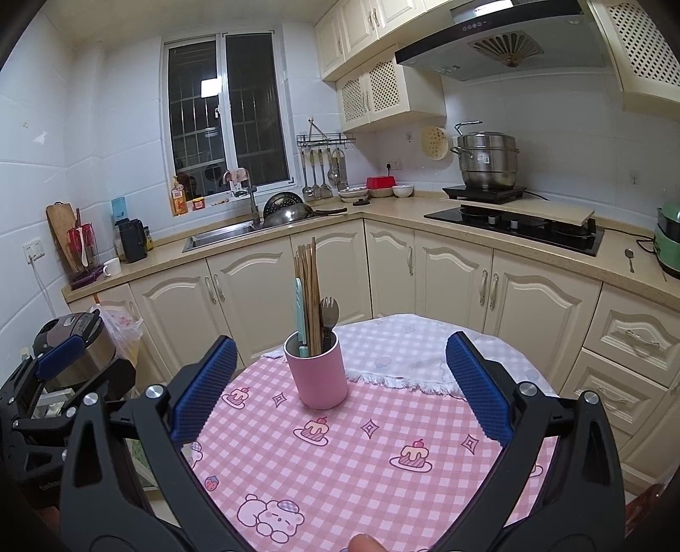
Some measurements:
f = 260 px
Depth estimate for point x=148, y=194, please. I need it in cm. Around 131.1 cm.
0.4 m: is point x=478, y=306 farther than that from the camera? Yep.
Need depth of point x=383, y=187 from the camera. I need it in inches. Around 73.8 in.
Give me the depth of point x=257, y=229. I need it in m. Around 1.434 m.
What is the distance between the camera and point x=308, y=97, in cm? Around 166.7 cm.
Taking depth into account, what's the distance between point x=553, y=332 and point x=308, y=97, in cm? Around 201.4 cm.
